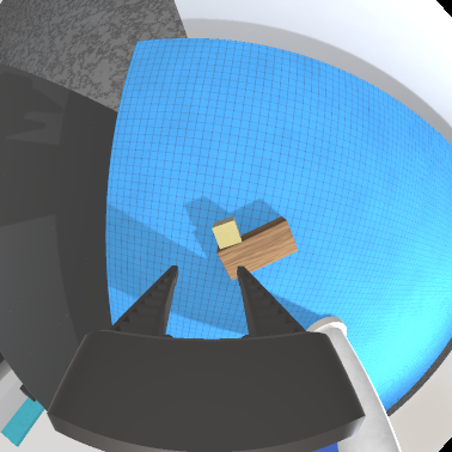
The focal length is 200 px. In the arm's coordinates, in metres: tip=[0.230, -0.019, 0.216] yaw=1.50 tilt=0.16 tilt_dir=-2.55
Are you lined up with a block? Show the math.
Block: at (226, 232)
Spot straight below the gripper: (216, 232)
Error right in the picture ≈ 0.013 m
Error up in the picture ≈ 0.008 m
Picture right, in the arm's axes = (cos(yaw), sin(yaw)) = (cos(1.50), sin(1.50)) = (0.071, 0.997)
Picture up, in the arm's axes = (-sin(yaw), cos(yaw)) = (-0.997, 0.071)
Move = error right × picture right + error up × picture up = 0.013 × (0.071, 0.997) + 0.008 × (-0.997, 0.071) = (-0.007, 0.014) m
Target = tip + move = (0.230, -0.019) + (-0.007, 0.014) = (0.223, -0.005) m
Distance to move = √((-0.007)² + 0.014²) = 0.016 m
Lined up (within 0.02 m)? 0.016 < 0.02, so yes
